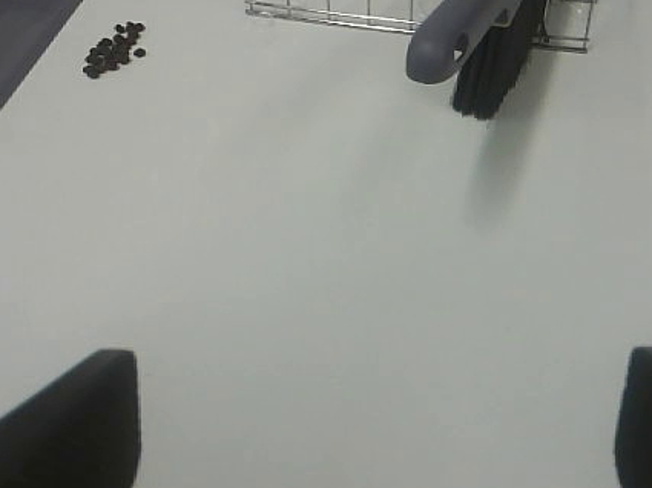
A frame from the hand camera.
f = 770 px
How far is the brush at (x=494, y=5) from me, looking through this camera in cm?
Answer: 46.2 cm
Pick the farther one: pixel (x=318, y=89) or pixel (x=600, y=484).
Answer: pixel (x=318, y=89)
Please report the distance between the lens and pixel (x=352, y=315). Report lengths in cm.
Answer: 45.3 cm
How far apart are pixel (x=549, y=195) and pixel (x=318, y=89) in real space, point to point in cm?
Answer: 20.2 cm
